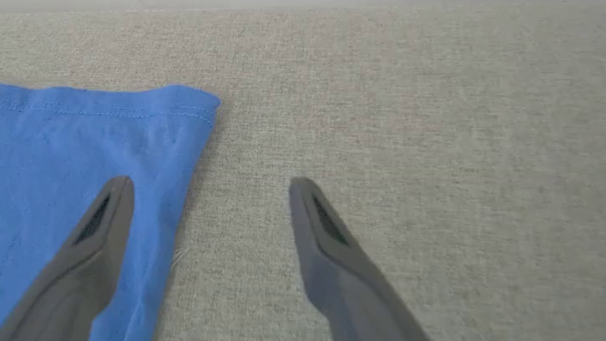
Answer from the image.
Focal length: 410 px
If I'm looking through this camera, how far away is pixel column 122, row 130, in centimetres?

The depth is 20.5 cm.

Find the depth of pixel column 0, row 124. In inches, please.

Pixel column 0, row 124 sits about 8.0 in away.

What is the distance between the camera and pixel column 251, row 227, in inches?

Estimated at 7.3 in.

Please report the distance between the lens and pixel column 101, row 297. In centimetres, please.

Maybe 7.9 cm.

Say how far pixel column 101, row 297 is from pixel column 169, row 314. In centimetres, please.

It's about 9.5 cm.

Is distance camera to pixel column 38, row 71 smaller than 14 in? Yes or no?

Yes.

